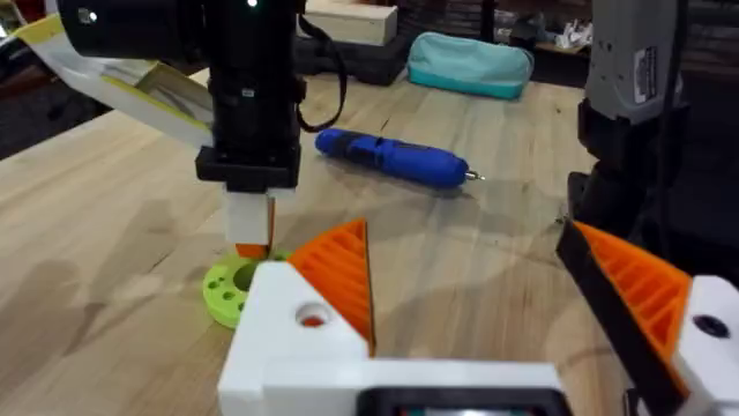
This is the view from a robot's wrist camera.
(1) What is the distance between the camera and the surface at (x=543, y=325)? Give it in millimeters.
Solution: 355 millimeters.
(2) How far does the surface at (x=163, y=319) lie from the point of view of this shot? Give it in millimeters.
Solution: 342 millimeters.
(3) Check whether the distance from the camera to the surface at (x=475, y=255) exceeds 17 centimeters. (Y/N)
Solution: Y.
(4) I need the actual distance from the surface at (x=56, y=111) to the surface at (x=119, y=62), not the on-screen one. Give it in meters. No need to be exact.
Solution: 2.30 meters.
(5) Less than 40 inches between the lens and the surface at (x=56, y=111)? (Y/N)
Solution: N.
